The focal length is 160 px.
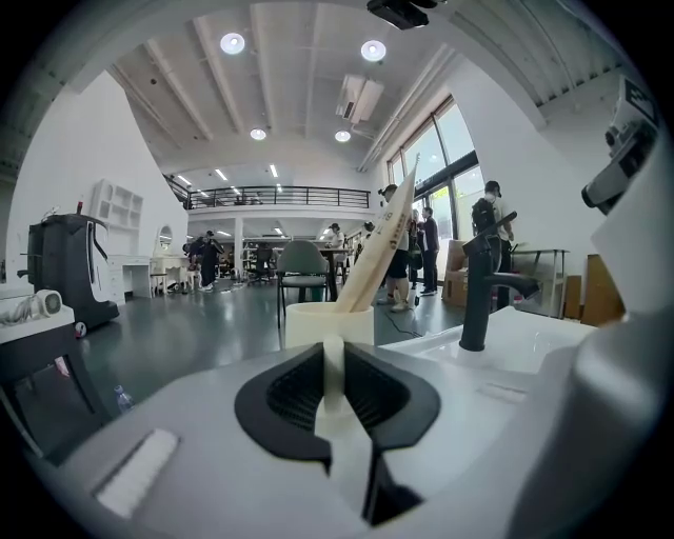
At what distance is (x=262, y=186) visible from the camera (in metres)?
5.840

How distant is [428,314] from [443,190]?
3.348m

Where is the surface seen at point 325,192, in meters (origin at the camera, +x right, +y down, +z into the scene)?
(-0.339, -3.162, 6.331)

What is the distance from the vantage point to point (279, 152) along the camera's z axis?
5691 millimetres

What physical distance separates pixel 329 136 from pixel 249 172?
4078 mm

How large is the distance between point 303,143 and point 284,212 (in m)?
3.286

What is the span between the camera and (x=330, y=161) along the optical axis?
6.181 m

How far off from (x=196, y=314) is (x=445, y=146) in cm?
594.2

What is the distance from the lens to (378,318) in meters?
1.718

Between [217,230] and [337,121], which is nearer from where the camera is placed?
[337,121]

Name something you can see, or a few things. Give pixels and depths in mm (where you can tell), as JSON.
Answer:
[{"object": "cream cup", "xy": [329, 324]}, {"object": "tan toothpaste tube", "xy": [381, 248]}, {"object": "chair", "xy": [303, 270], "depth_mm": 1366}]

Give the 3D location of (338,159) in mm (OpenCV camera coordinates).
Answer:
(204, -4750, 6225)

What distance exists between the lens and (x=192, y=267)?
3.308m

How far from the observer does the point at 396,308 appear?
1.962 metres

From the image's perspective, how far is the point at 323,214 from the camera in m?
6.137

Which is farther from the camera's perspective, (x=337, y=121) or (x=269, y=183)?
(x=269, y=183)

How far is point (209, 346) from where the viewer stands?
0.948 m

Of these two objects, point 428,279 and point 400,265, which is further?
point 428,279
